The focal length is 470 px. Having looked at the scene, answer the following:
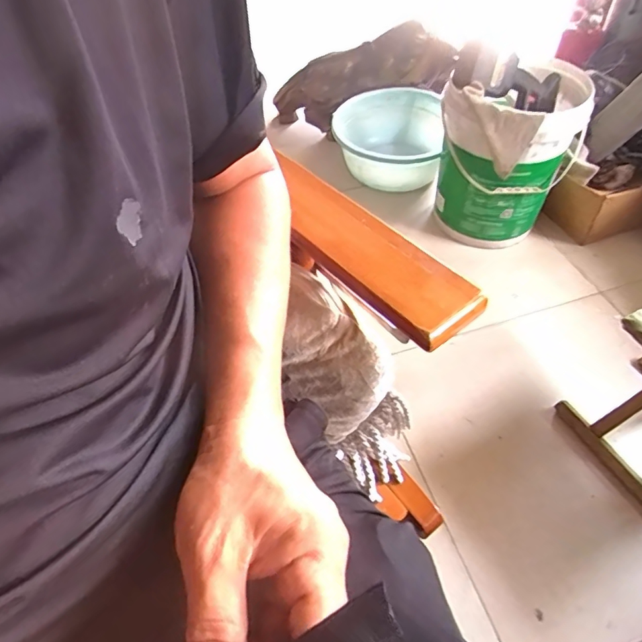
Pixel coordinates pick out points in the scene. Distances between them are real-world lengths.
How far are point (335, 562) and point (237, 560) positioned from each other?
0.153ft

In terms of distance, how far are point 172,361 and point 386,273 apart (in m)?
0.193

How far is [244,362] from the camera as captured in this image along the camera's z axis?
28.8 centimetres

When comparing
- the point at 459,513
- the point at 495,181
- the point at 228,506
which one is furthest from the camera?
the point at 495,181

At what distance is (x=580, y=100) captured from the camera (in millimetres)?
978

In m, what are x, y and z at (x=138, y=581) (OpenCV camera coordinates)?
(-0.093, 0.133, 0.241)

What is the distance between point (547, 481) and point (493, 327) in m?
0.354

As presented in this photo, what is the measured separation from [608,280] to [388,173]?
0.633 m

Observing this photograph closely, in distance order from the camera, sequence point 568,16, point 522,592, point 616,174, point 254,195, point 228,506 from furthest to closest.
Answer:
point 568,16 → point 616,174 → point 522,592 → point 254,195 → point 228,506

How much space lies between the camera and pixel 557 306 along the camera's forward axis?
1083 mm

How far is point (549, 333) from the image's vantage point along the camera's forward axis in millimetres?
1096

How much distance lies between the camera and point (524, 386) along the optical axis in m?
0.950

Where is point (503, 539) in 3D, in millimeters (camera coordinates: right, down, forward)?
(304, 364, 784)

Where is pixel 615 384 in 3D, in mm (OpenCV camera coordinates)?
(602, 129, 961)

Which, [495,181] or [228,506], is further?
[495,181]

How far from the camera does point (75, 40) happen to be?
0.163 metres

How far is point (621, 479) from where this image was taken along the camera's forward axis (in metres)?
0.824

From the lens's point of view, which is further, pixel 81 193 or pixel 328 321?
pixel 328 321

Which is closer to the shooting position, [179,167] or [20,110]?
[20,110]

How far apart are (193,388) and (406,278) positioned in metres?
0.191

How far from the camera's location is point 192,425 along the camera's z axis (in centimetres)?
28.0

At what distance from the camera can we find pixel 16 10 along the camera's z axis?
5.95 inches

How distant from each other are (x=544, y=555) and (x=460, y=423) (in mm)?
251
